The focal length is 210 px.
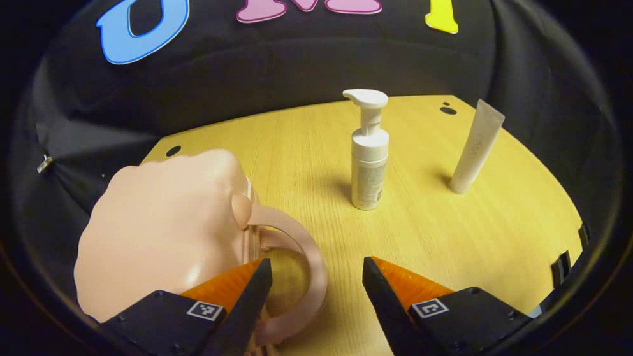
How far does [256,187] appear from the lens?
374mm

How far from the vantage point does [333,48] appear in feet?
1.395

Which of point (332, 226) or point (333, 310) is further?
point (332, 226)

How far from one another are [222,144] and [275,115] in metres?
0.180

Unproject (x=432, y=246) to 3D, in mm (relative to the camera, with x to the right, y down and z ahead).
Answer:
(161, 110, 241)

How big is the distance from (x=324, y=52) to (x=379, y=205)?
43.6 centimetres

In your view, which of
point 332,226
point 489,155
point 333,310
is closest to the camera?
point 333,310

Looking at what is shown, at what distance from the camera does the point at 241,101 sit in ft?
1.748

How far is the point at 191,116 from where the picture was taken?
0.541 meters

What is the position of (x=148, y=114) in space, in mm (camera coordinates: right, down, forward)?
(-567, -233, 484)

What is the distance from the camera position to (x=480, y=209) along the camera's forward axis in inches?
10.41

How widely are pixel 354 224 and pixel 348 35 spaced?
0.494 m

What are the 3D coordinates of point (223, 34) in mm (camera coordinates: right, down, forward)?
(-228, -388, 340)

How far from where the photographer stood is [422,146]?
0.406 meters

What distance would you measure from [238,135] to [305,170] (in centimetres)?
26.0

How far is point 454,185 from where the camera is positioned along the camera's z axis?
298mm

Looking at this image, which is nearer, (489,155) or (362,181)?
(362,181)

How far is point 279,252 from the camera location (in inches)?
10.33

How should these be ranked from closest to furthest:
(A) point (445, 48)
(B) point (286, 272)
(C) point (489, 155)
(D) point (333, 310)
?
(D) point (333, 310) → (B) point (286, 272) → (C) point (489, 155) → (A) point (445, 48)

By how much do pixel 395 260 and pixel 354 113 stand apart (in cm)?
43.8

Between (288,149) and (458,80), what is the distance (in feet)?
2.145

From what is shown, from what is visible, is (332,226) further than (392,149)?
No

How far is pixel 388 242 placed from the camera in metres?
0.261
